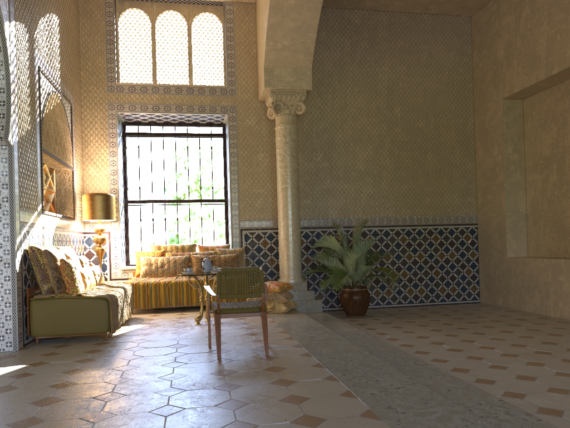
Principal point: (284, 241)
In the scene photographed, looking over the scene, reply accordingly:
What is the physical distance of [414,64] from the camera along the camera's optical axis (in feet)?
46.1

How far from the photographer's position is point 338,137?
13608 mm

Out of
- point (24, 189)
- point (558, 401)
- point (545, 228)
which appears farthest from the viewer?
point (545, 228)

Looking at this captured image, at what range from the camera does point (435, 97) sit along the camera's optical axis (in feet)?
46.4

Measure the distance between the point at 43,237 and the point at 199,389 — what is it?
5374mm

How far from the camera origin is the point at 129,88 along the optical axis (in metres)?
12.6

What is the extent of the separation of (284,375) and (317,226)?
26.6ft

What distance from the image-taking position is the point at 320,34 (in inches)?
533

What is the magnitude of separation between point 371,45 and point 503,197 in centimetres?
553

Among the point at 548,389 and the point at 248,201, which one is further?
the point at 248,201

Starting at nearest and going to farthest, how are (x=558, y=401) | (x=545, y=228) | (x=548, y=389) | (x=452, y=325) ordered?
(x=558, y=401) < (x=548, y=389) < (x=452, y=325) < (x=545, y=228)

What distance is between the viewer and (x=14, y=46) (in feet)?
25.4

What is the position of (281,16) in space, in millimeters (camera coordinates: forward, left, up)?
(11327, 83, 5155)

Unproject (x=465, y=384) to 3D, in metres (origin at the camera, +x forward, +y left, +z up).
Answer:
(5.73, -2.09, -1.66)

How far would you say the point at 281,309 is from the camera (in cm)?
1064

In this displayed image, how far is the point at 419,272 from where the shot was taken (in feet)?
45.9

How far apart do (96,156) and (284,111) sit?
16.1 feet

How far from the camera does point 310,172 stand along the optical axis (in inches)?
529

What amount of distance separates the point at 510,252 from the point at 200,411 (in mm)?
10970

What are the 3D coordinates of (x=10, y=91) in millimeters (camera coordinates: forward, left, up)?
(7419, 4135, 2262)

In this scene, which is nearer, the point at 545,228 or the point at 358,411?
the point at 358,411

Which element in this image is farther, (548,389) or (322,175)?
(322,175)

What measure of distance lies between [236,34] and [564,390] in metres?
11.2
